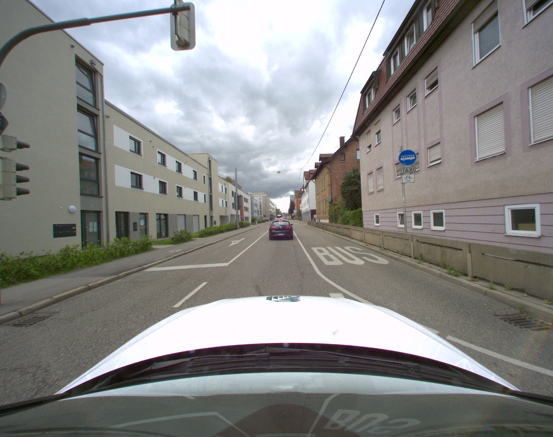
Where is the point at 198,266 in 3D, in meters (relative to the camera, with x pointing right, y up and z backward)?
(-2.92, -1.73, -7.34)

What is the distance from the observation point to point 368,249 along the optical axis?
9.55 meters

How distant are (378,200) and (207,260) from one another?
10.7 meters

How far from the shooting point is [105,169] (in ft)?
45.8

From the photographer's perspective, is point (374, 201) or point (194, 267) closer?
point (194, 267)

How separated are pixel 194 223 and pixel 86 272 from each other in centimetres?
2197

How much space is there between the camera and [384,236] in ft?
29.0

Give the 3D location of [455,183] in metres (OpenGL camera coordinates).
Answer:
(6.10, 1.17, -7.22)

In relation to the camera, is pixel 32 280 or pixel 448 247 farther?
pixel 32 280

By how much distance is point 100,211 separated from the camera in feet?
44.7

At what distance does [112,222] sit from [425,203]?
739 inches

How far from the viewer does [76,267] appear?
288 inches

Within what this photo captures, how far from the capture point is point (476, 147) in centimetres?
643

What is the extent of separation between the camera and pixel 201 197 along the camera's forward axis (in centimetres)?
3029

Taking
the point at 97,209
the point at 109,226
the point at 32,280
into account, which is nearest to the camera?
the point at 32,280

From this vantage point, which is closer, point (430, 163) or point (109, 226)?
point (430, 163)

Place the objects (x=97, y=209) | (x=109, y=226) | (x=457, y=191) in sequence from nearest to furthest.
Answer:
1. (x=457, y=191)
2. (x=97, y=209)
3. (x=109, y=226)

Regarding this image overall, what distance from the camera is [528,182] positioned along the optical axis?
16.6 ft

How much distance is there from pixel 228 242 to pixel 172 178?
493 inches

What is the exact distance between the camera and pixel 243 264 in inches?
276

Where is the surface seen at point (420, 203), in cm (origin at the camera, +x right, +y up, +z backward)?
(616, 62, -911)

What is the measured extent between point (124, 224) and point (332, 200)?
73.6 ft

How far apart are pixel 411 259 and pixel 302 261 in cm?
352
